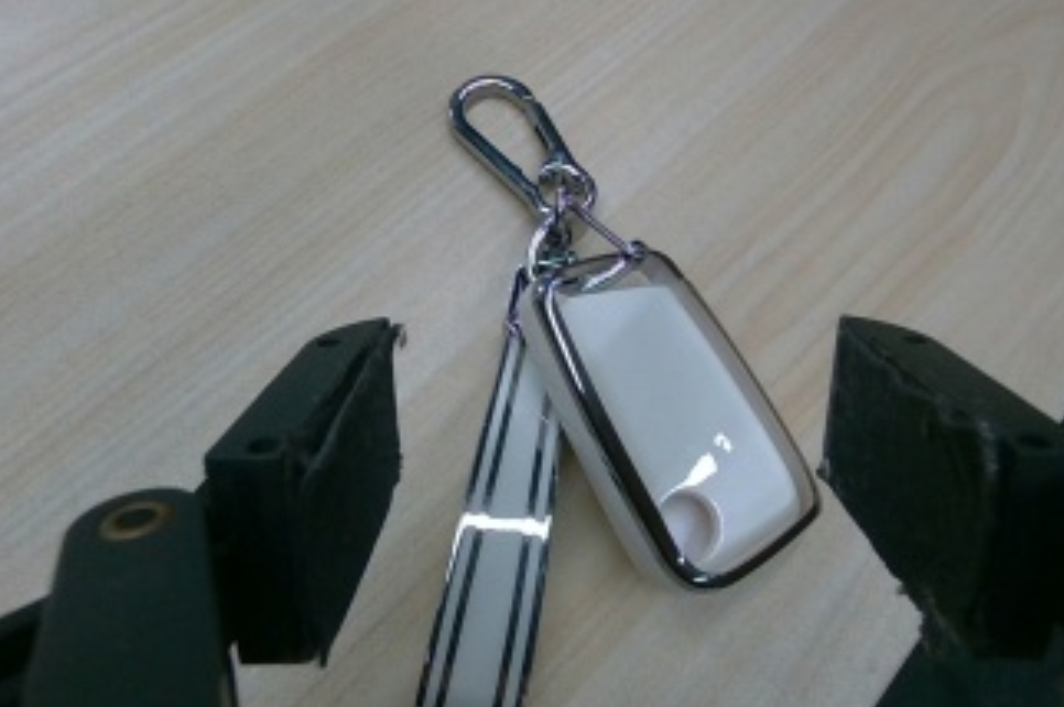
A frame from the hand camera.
<question>If each half of the frame held a separate inventory, which half's inventory, right or left, would contain the white key fob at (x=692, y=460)?</question>
<answer>right</answer>
<question>Is the white key fob closer to the image's right edge than to its left edge?</question>
<answer>yes</answer>
